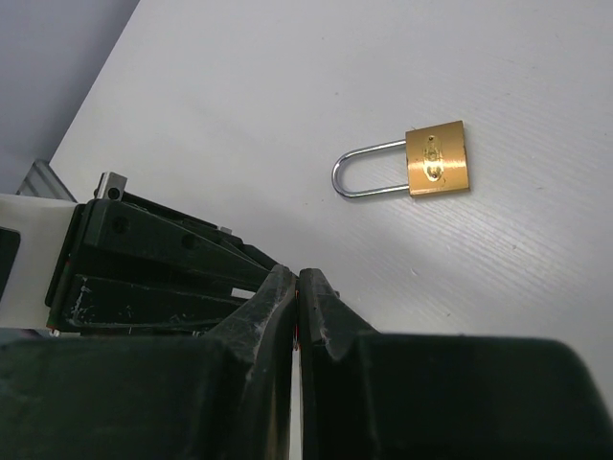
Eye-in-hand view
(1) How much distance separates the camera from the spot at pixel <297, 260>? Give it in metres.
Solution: 0.353 metres
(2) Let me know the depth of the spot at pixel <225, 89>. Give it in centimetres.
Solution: 44.3 centimetres
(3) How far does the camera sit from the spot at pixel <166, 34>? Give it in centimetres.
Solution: 52.3 centimetres
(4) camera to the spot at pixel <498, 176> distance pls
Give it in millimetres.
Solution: 284 millimetres
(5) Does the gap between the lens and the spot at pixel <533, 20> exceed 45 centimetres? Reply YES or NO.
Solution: NO
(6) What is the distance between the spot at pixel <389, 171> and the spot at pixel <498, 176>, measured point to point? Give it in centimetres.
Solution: 8.6 centimetres
